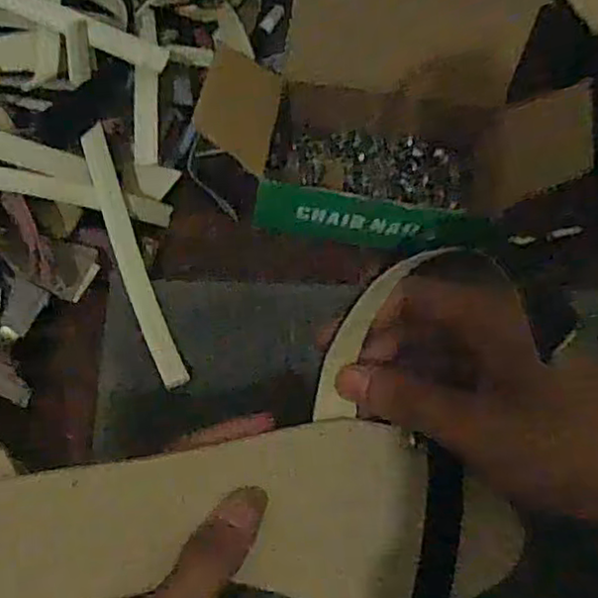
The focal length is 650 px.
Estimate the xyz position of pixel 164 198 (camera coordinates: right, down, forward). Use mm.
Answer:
(-78, -58, 370)

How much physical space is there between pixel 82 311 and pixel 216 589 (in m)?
0.160

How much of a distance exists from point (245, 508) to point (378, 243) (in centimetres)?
16.9

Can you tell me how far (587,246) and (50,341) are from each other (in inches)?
11.77

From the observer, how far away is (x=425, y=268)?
36.5 centimetres

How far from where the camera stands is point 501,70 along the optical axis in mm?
365

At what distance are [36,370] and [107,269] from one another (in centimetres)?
6.5

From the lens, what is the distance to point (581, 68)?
412 millimetres

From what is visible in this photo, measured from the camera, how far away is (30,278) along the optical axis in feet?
1.040

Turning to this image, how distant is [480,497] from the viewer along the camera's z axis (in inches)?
11.42

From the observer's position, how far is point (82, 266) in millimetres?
330

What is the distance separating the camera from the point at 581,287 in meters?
0.389

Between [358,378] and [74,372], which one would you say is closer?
[358,378]

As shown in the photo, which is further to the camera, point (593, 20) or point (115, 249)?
point (593, 20)

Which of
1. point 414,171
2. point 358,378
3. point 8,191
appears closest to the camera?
point 358,378

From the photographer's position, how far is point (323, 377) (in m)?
0.281

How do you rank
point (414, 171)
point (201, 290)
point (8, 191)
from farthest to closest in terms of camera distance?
point (414, 171) > point (201, 290) > point (8, 191)

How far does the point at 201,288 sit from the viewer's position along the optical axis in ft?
1.170

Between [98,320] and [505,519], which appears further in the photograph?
[98,320]

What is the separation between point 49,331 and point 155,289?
61 mm

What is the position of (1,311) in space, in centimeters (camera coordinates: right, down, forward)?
(-15.2, 0.6, 31.1)

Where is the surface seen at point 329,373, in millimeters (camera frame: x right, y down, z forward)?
(12, 32, 281)

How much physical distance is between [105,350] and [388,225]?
0.163m
